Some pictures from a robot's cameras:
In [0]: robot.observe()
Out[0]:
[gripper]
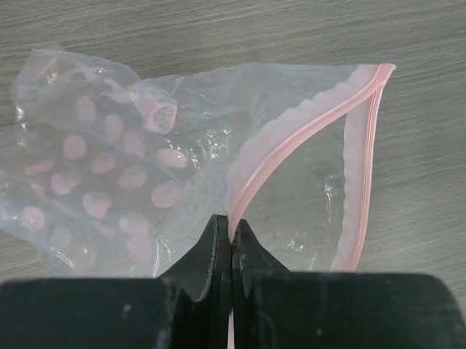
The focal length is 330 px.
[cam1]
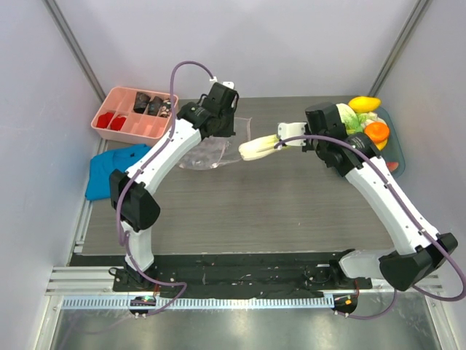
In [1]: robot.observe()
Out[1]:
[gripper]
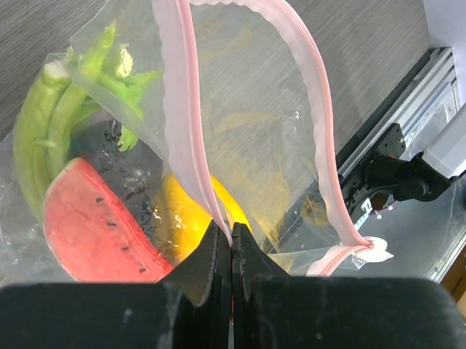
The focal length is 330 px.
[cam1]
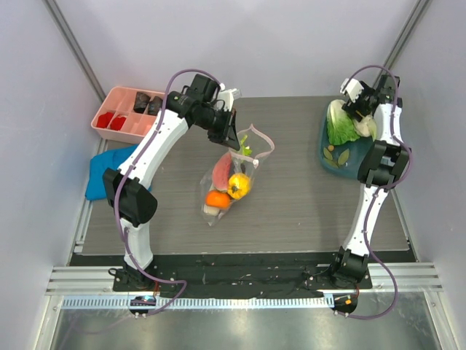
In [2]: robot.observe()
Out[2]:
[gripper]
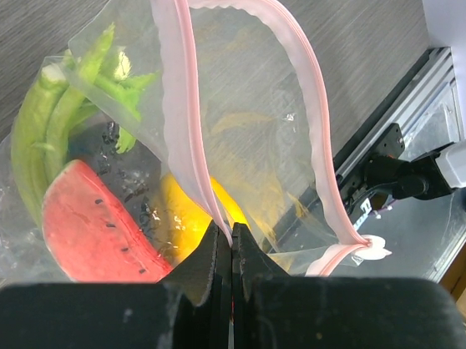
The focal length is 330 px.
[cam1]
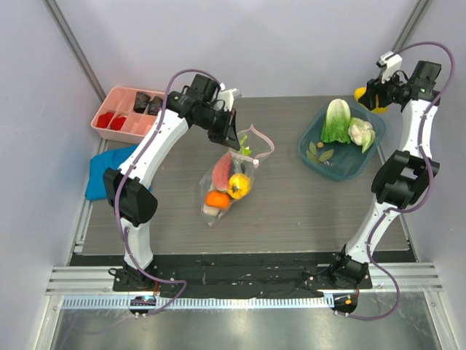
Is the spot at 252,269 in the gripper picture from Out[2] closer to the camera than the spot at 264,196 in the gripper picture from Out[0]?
yep
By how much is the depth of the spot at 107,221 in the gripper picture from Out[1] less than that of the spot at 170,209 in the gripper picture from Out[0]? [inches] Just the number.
5.5
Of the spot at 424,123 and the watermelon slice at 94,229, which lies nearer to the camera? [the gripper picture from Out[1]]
watermelon slice at 94,229
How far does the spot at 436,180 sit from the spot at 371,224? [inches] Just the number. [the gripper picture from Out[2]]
7.8
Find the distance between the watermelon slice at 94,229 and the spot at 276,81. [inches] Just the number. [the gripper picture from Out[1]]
12.1
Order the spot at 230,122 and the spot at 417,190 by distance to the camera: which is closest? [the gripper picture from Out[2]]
spot at 230,122
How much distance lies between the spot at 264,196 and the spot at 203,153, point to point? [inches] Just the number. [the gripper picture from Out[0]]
3.4
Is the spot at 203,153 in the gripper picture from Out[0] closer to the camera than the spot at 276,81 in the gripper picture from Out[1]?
yep
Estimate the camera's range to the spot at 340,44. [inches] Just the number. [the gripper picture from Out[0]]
14.2
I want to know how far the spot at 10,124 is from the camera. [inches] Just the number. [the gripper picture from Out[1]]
11.4
